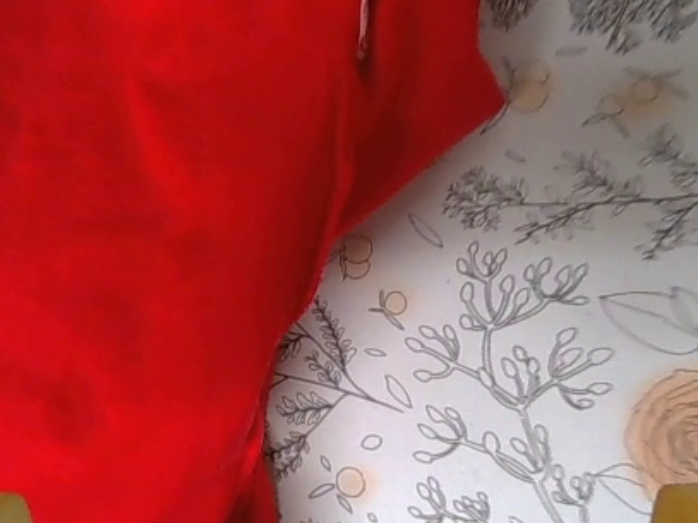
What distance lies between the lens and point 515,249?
0.19 meters

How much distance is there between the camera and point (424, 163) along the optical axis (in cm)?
18.1

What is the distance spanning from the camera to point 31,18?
180mm

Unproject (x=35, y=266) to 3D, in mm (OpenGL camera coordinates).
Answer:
(-78, -1, -165)

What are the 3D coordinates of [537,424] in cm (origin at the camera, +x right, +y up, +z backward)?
(5.1, -4.4, -18.1)

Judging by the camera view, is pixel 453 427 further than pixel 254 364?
Yes

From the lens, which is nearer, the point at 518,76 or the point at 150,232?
the point at 150,232

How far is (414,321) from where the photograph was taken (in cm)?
19.6

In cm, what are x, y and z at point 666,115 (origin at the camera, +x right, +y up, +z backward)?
(8.3, 3.8, -17.7)

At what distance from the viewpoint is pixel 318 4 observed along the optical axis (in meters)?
0.17

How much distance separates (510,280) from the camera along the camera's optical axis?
18.7cm

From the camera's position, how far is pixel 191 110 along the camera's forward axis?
0.558ft

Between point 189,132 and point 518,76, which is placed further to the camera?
point 518,76

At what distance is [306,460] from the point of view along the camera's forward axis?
0.20m

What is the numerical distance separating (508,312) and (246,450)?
0.263ft

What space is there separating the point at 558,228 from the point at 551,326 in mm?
27

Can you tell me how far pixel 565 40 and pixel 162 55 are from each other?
11.1 cm

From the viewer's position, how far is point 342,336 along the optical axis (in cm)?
20.4

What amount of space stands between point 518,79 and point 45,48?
0.431ft

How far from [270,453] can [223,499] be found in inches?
1.59

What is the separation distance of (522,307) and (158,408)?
99mm
